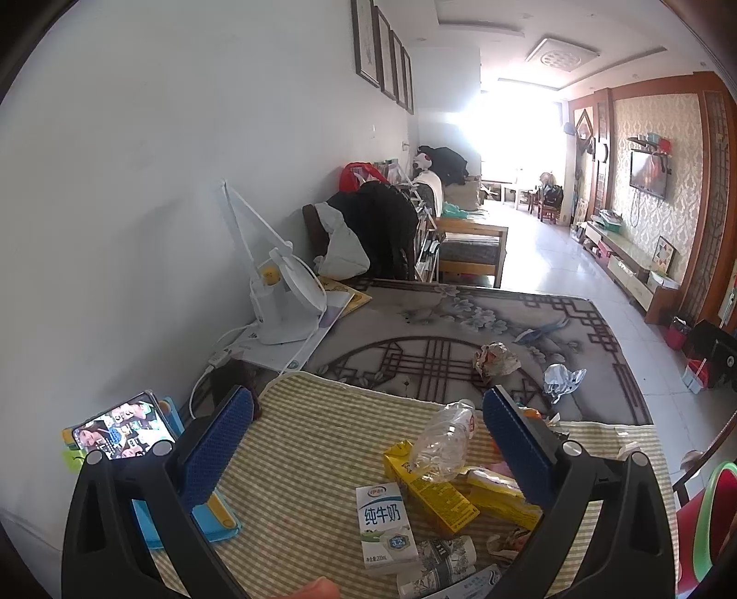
In this image, the depth of the point at (449, 290) is roughly 29.3 inches.
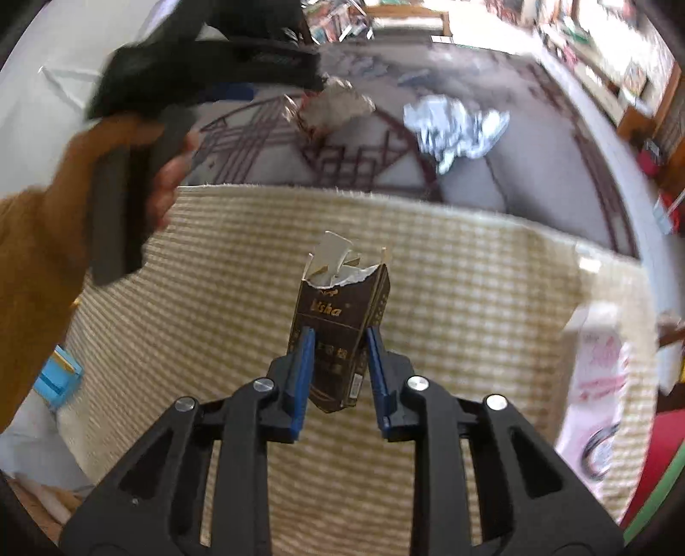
In this image, the depth of the point at (433, 270) is roughly 6.9 inches.
